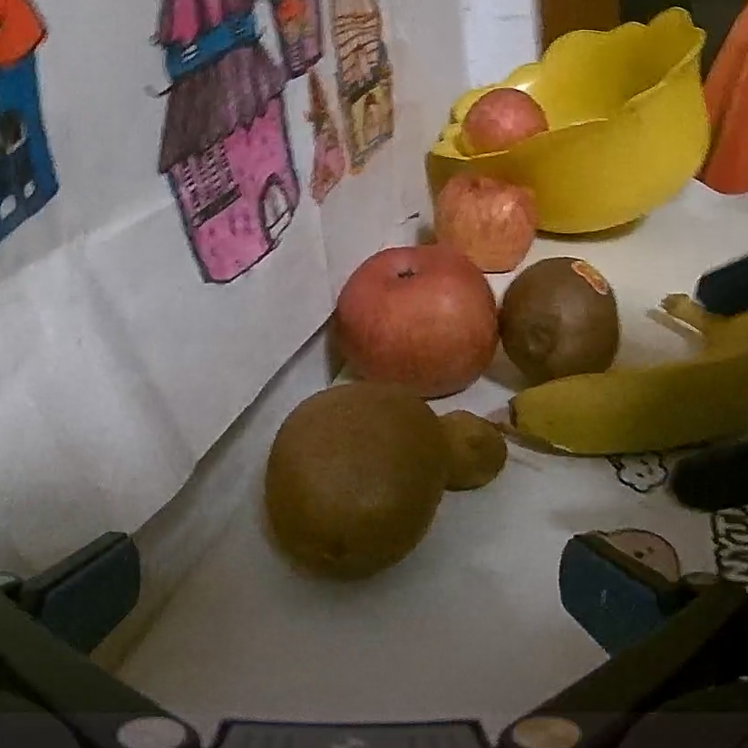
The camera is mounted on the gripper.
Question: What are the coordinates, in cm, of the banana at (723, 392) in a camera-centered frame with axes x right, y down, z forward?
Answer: (14.4, 0.6, 23.0)

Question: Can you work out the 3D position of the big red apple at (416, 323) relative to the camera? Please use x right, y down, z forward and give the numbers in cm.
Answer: (2.6, -2.1, 26.1)

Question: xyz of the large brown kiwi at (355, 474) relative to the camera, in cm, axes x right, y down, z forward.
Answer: (0.2, 2.8, 18.8)

